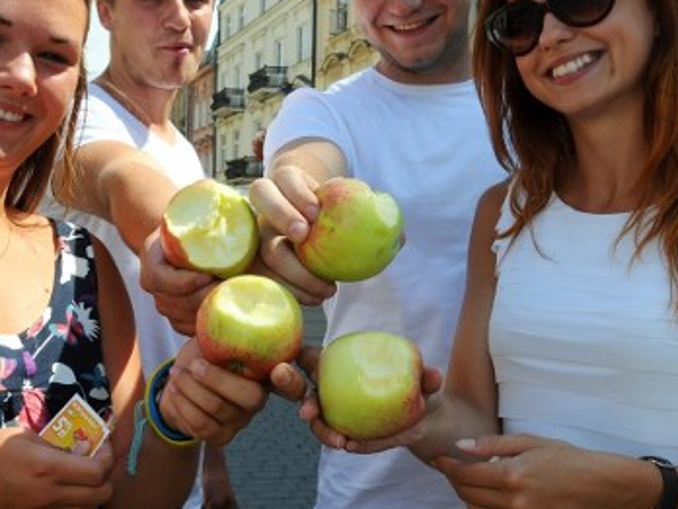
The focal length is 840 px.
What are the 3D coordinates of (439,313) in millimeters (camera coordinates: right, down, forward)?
(263, 155, 2294)

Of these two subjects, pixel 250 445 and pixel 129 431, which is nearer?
pixel 129 431

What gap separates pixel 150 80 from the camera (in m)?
2.64

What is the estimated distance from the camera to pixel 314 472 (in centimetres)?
683

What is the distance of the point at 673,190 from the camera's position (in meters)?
1.83

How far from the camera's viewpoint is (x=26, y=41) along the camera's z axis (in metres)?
1.67

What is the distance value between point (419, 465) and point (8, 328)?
45.8 inches

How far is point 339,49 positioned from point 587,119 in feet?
112

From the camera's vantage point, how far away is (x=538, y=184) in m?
2.07

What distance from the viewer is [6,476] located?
131 cm

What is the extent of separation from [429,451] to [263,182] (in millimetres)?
656

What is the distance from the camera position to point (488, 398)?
6.60 feet

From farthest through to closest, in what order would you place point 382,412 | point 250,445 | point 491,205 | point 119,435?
point 250,445 → point 491,205 → point 119,435 → point 382,412

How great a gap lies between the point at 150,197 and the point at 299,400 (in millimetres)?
639

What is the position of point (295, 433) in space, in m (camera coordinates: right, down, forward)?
(-0.42, 1.70, 8.05)

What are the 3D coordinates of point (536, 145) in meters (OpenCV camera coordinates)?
(0.48, -0.27, 2.13)

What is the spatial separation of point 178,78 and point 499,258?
1.25 metres

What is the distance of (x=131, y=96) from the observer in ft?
8.75

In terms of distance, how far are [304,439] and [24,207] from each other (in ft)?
20.2

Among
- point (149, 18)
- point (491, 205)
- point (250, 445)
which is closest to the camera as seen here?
point (491, 205)

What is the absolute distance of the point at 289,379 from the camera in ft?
4.66

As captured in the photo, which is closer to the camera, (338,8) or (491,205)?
(491,205)

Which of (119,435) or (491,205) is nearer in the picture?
(119,435)
